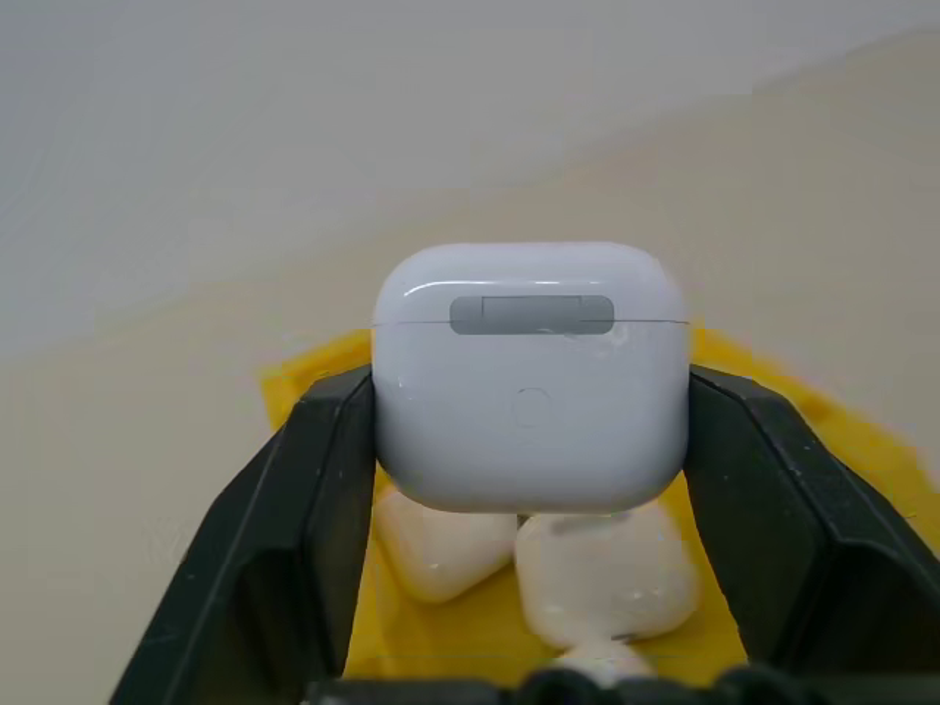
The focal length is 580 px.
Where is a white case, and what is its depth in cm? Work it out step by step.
Position in the image: (530, 363)
Endpoints: (373, 377), (688, 377)
Apparent size = 688 − 373 = 315 px
Physical size ≈ 4.8 cm
Distance from the camera = focal length × physical size ÷ apparent size = 580 × 4.8 ÷ 315 = 8.8 cm
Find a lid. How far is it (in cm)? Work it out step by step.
Position in the image: (582, 287)
Endpoints: (382, 288), (677, 288)
Apparent size = 677 − 382 = 295 px
Physical size ≈ 4.5 cm
Distance from the camera = focal length × physical size ÷ apparent size = 580 × 4.5 ÷ 295 = 8.8 cm
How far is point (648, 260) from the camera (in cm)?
8.9
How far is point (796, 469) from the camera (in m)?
0.065
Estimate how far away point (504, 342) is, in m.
0.087
